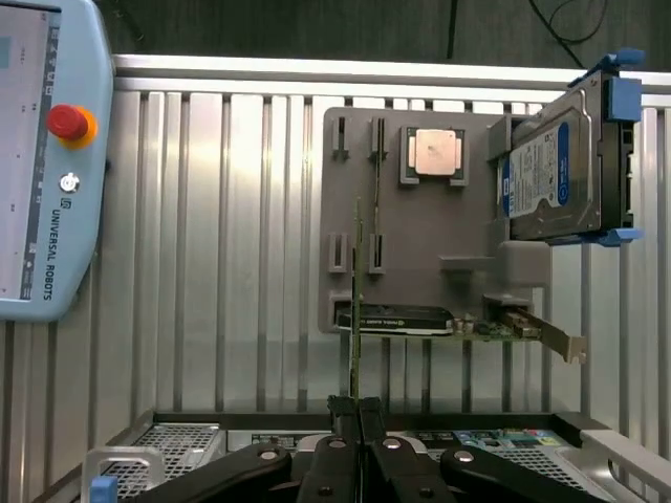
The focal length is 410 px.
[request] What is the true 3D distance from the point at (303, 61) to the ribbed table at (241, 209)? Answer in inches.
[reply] 6.3 inches
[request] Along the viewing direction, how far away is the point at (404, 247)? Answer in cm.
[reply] 39.4 centimetres
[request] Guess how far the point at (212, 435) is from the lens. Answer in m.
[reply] 0.362 metres
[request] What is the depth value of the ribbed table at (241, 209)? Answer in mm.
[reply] 399 millimetres
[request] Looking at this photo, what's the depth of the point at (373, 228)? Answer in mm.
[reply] 393 millimetres
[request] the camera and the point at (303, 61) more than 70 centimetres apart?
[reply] no
